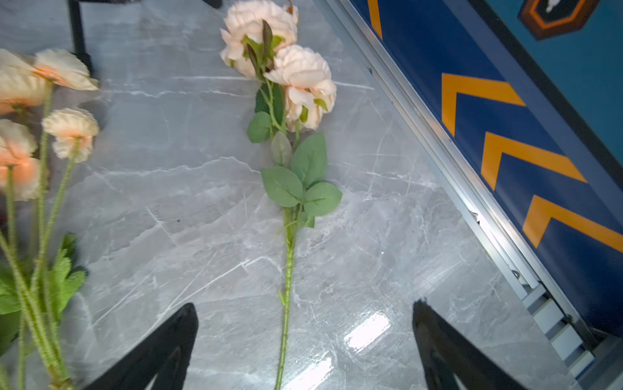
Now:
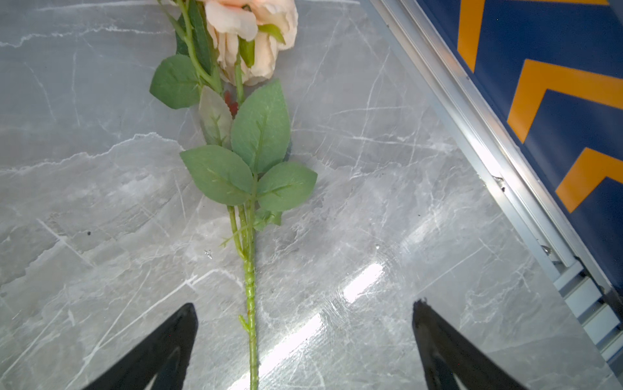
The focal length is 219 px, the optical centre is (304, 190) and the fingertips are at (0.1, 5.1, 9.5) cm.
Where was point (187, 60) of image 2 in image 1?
[267, 115]
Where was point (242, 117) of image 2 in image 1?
[299, 151]
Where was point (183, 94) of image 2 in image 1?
[259, 134]
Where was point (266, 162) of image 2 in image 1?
[311, 181]
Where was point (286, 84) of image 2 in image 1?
[325, 134]
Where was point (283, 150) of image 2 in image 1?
[322, 175]
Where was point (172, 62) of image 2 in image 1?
[258, 116]
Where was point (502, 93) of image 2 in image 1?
[475, 153]
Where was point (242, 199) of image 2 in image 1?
[294, 202]
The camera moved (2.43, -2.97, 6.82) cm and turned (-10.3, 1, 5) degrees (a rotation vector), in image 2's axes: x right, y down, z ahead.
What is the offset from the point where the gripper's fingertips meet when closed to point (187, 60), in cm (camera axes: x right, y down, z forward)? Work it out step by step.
Same point in image 1: (267, 115)
Lens distortion: small
With the camera's turn undone = (267, 115) rotated by (10.3, -1, -5) degrees = (251, 71)
Shift in x = 251 - 187 = 64 px
Pixels from centre = 251 - 304 = -53 px
Depth = (focal length * move right - pixels from centre * move ahead) / shift = (219 * 2.43 - (-53) * 6.82) / 64 = (532.17 - (-361.46)) / 64 = 893.63 / 64 = 14.0 cm
Right of the camera: about -7.5 cm
Down from the camera: about -7.8 cm
Offset = (right, down, depth) - fingertips = (-7.5, -7.8, 14.0) - (0.1, 5.1, 9.5) = (-7.6, -12.9, 4.5) cm
Is that point where the fingertips would close? no
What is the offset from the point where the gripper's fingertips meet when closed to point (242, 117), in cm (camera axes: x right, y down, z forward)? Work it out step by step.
Same point in image 1: (299, 151)
Lens distortion: small
With the camera's turn undone = (299, 151) rotated by (10.3, -1, -5) degrees = (289, 109)
Shift in x = 289 - 242 = 47 px
Pixels from centre = 289 - 304 = -15 px
Depth = (focal length * move right - pixels from centre * move ahead) / shift = (219 * 2.43 - (-15) * 6.82) / 47 = (532.17 - (-102.3)) / 47 = 634.47 / 47 = 13.5 cm
Right of the camera: about -3.8 cm
Down from the camera: about -4.2 cm
Offset = (right, down, depth) - fingertips = (-3.8, -4.2, 13.5) - (0.1, 5.1, 9.5) = (-3.9, -9.3, 4.0) cm
Is that point where the fingertips would close? no
